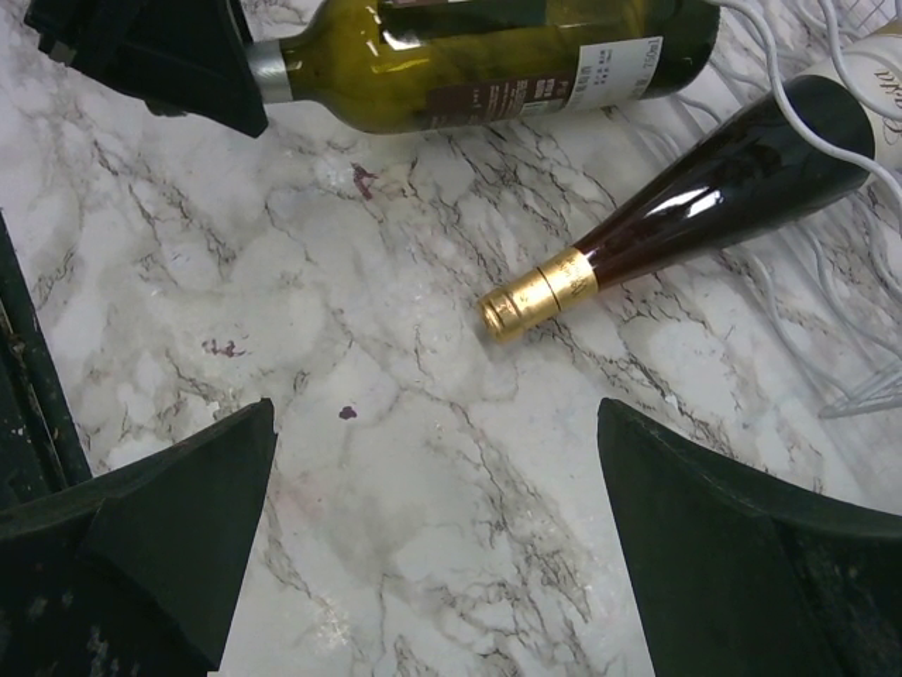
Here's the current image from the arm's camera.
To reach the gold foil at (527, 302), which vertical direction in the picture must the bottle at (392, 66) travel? down
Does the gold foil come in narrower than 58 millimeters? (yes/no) yes
